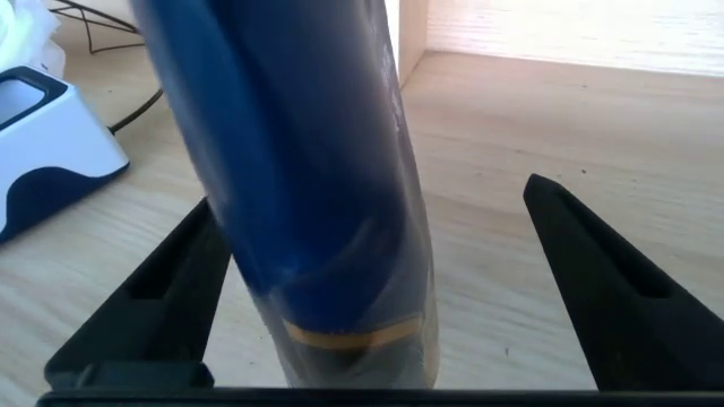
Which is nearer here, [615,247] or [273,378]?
[615,247]

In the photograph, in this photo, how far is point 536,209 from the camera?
0.115 metres

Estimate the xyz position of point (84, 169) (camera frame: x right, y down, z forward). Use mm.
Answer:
(-190, -24, 256)

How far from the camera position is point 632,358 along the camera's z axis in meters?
0.076

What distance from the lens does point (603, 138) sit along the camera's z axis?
24.2 centimetres

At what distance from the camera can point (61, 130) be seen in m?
0.236

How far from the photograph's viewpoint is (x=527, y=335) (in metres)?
0.160

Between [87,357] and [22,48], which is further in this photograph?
[22,48]

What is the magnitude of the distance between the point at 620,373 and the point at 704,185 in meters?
0.192

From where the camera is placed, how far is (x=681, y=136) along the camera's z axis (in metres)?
0.236

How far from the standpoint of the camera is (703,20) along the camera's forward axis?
0.868 ft

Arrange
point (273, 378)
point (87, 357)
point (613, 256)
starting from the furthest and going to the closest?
1. point (273, 378)
2. point (613, 256)
3. point (87, 357)

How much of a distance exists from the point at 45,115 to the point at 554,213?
282 millimetres

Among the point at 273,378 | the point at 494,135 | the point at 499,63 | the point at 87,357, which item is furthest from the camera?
the point at 499,63

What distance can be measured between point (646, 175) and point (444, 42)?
0.725ft

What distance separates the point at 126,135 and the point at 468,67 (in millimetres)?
309

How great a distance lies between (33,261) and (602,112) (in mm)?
385

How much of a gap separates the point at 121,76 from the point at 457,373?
1.502 feet

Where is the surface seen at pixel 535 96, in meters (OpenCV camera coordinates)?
(0.137, -0.083, 0.285)

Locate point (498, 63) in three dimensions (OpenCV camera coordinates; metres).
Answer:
(0.125, -0.126, 0.331)

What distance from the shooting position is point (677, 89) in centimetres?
27.3

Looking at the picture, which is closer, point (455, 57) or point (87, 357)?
point (87, 357)

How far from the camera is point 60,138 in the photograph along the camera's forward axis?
0.238m
